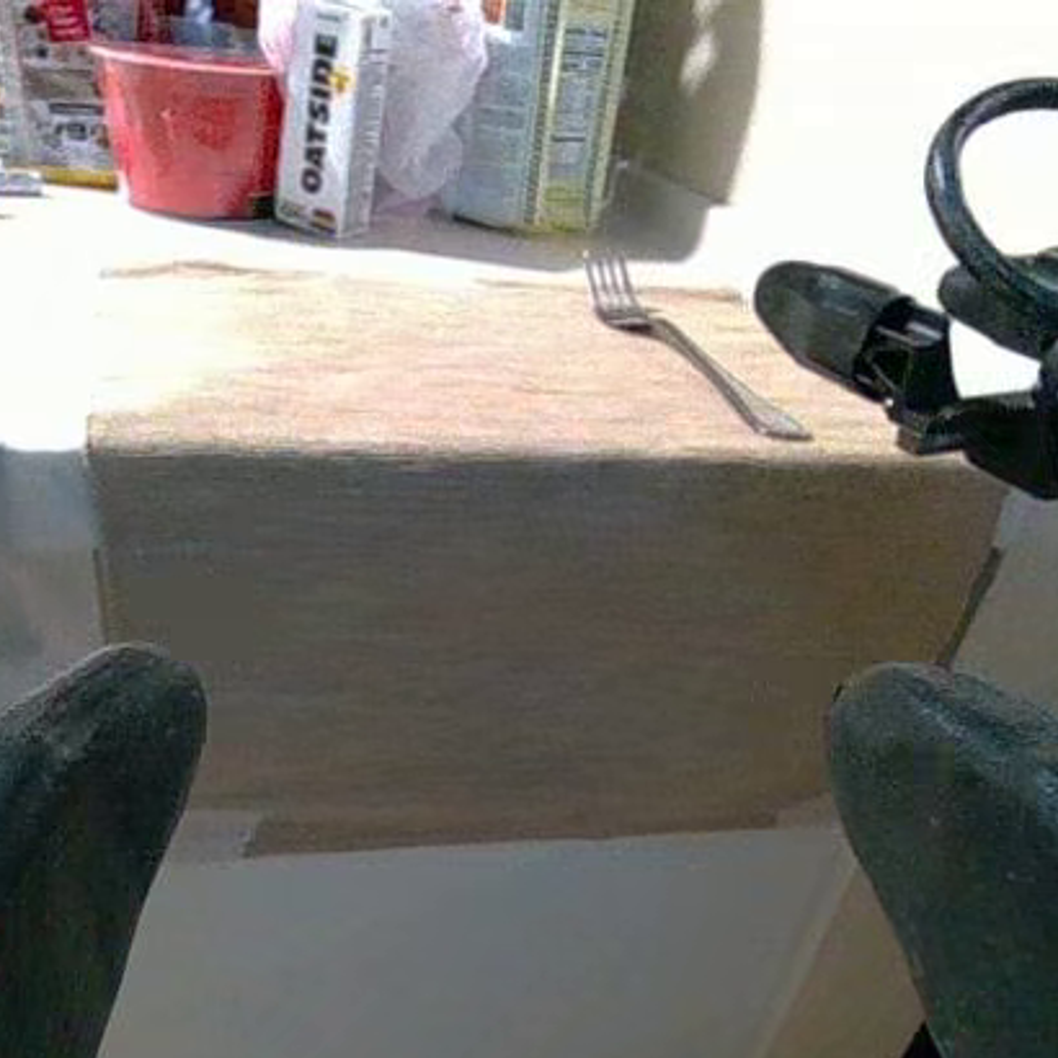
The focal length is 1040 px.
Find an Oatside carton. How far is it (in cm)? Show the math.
Location: (323, 199)
Edge pixels: (286, 112), (381, 121)
Size in the image = √((381 - 286)² + (121 - 112)²) = 95 px
Physical size ≈ 5.4 cm
Distance = focal length · physical size / size in the image = 1040 · 5.4 / 95 = 59.1 cm
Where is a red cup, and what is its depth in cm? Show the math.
Location: (192, 114)
Edge pixels: (108, 128), (276, 135)
Size in the image = √((276 - 108)² + (135 - 128)²) = 168 px
Physical size ≈ 10.0 cm
Distance = focal length · physical size / size in the image = 1040 · 10.0 / 168 = 61.9 cm
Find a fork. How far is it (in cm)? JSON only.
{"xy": [615, 298], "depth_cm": 53.9}
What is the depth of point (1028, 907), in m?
0.071
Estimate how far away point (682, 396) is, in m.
0.416
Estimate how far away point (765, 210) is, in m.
0.589
